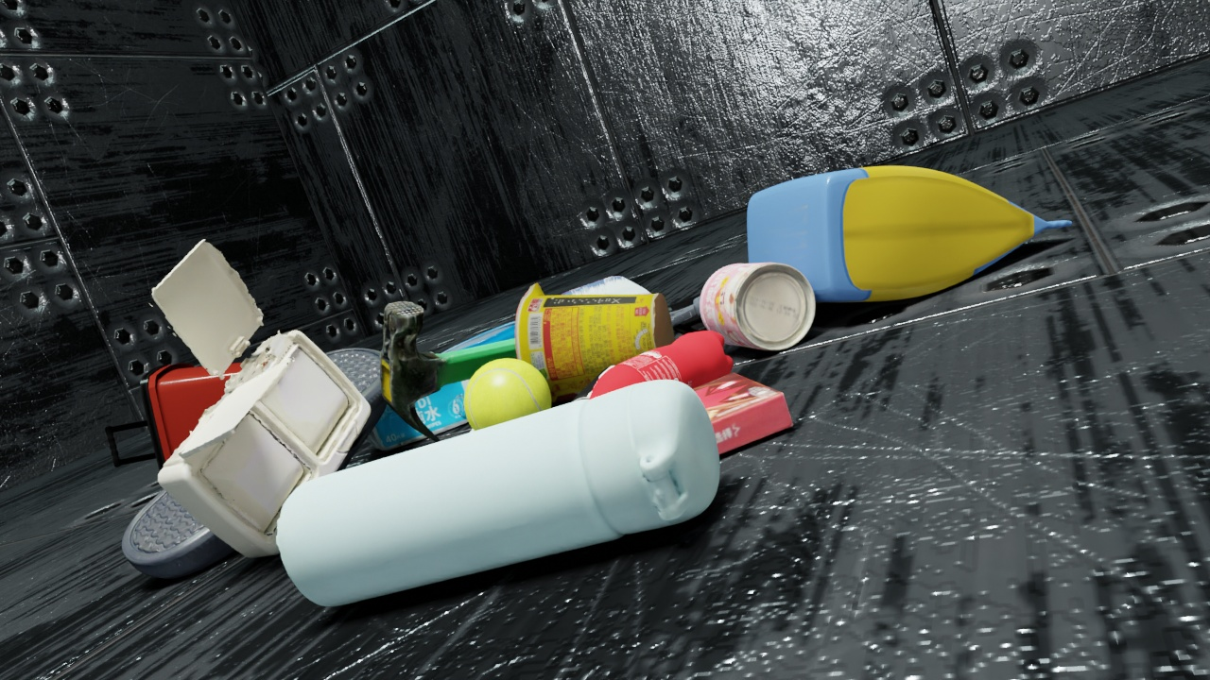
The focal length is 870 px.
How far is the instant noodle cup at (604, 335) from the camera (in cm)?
71.2
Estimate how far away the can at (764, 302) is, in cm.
67.5
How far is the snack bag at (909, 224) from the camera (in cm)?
71.5
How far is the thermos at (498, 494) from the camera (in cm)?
40.9
